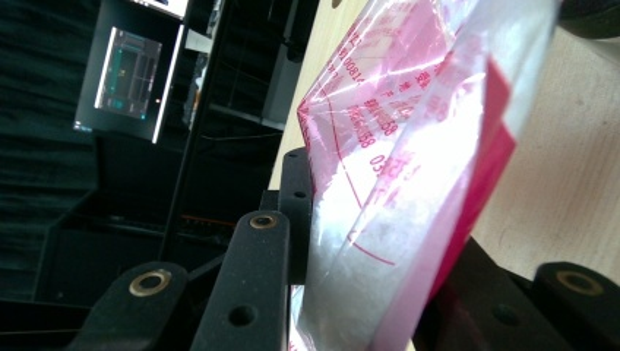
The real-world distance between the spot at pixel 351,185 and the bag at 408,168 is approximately 0.8 inches.
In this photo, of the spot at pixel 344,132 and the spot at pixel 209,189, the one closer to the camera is the spot at pixel 344,132.
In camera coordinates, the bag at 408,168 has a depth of 2.4 inches.
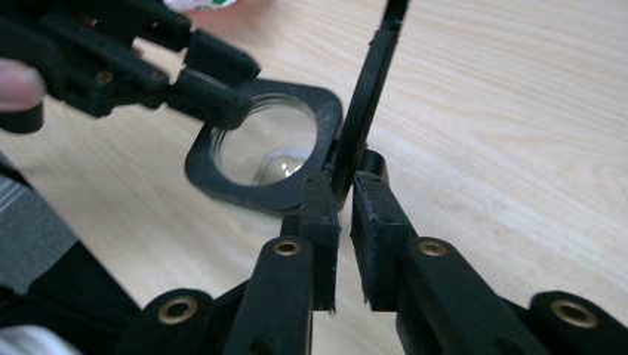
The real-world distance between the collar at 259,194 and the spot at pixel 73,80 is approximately 3.6 inches.
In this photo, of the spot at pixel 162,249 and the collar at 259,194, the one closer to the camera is the collar at 259,194.
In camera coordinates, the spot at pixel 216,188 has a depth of 6.2 inches.
